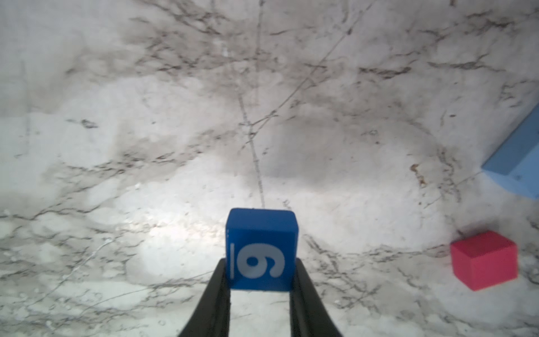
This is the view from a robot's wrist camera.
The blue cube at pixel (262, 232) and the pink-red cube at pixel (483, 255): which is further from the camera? The pink-red cube.
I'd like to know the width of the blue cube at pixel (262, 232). 29 millimetres.
